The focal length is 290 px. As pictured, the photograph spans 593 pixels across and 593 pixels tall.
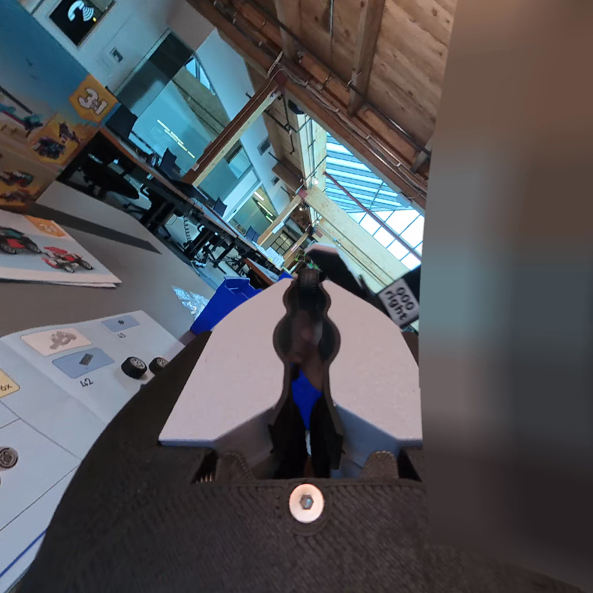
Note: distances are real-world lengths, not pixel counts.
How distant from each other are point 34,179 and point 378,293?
426mm

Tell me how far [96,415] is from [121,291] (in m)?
0.237

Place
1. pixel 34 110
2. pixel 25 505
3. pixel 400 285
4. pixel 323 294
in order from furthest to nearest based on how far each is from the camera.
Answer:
pixel 34 110, pixel 400 285, pixel 25 505, pixel 323 294

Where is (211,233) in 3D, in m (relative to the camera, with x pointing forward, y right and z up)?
(4.307, -1.211, 0.916)

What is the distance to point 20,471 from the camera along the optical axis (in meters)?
0.157

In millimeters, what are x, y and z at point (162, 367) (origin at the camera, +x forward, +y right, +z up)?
(311, -140, -75)

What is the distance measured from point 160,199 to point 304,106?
8.620 ft

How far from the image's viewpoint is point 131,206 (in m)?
4.118

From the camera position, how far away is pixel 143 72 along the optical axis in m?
4.712

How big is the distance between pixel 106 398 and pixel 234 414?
222mm

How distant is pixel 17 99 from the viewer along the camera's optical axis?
11.68 inches

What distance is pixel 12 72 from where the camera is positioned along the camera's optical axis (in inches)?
11.02

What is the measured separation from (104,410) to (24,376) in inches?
2.14

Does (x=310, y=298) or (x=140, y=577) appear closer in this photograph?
(x=140, y=577)

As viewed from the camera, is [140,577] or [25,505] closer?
[140,577]

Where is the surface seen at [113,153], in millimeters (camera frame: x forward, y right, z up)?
(2384, -1429, 1120)

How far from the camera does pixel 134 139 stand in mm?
5035

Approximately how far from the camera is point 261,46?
4.236 m

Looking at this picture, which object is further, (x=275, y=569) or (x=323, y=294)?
(x=323, y=294)

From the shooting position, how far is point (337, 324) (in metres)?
0.096

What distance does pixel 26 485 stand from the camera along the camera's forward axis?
6.05 inches

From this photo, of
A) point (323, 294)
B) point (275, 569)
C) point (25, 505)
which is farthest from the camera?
point (25, 505)

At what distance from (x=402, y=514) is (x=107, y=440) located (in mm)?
62
